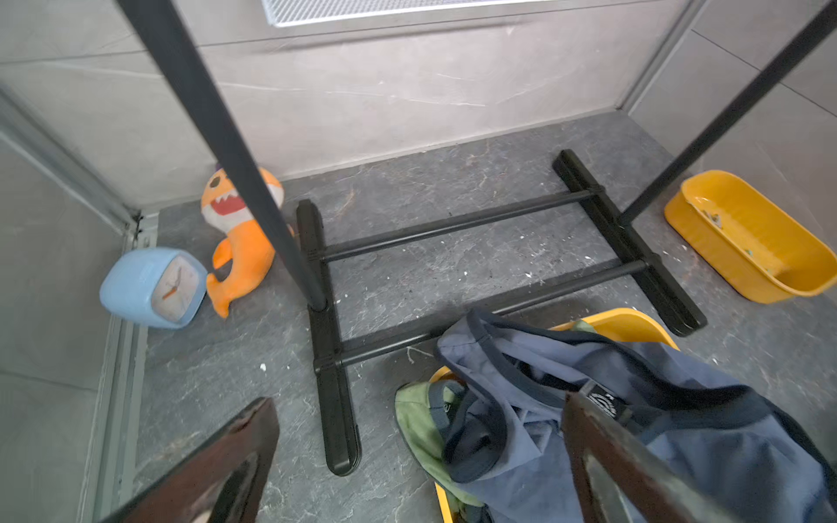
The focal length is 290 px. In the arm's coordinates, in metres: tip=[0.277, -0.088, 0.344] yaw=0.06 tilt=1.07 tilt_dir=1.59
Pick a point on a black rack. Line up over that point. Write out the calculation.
Black rack: at (146, 22)
Going straight down, the gripper lands at: (401, 452)
Gap right in the picture ≈ -0.131 m
Gap up in the picture ≈ 0.150 m
Picture right, in the arm's axes = (cos(yaw), sin(yaw)) = (cos(0.06), sin(0.06)) = (0.998, 0.060)
Picture up, in the arm's axes = (-sin(yaw), cos(yaw)) = (-0.060, 0.998)
Move = gap right · picture right + gap up · picture up = -0.131 · (0.998, 0.060) + 0.150 · (-0.060, 0.998) = (-0.140, 0.142) m
New position = tip + move = (0.277, -0.088) + (-0.140, 0.142) = (0.137, 0.054) m
Distance to move = √((-0.140)² + 0.142²) = 0.199 m
Lined up before moving (within 0.02 m)? 0.199 ≥ 0.02, so no
